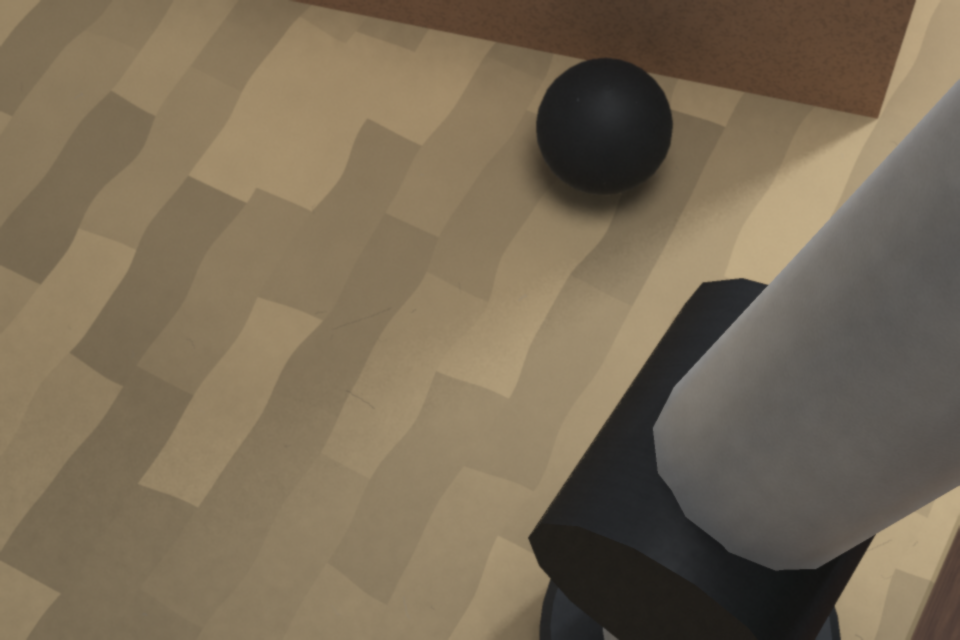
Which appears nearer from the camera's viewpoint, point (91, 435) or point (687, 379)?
point (687, 379)

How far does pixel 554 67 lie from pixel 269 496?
23.6 cm

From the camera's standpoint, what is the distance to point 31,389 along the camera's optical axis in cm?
73.1

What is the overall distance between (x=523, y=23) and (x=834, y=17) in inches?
5.48

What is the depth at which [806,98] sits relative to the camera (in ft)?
2.569

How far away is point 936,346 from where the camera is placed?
330mm

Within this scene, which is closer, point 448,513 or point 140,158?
point 448,513

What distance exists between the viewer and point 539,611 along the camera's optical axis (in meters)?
0.684

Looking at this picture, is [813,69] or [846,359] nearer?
[846,359]

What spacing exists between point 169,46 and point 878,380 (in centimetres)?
52.4

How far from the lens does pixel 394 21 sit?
2.663 ft

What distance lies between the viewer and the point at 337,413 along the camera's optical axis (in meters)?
0.723

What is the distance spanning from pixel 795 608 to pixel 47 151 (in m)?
0.439

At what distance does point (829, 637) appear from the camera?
641 millimetres

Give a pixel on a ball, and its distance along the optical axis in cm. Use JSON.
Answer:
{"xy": [604, 126], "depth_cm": 72.1}

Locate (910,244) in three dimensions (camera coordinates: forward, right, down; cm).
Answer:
(32.3, 7.8, -1.4)

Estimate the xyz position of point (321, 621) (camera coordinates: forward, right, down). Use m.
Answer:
(0.683, -0.061, 0.116)

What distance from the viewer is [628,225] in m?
0.761
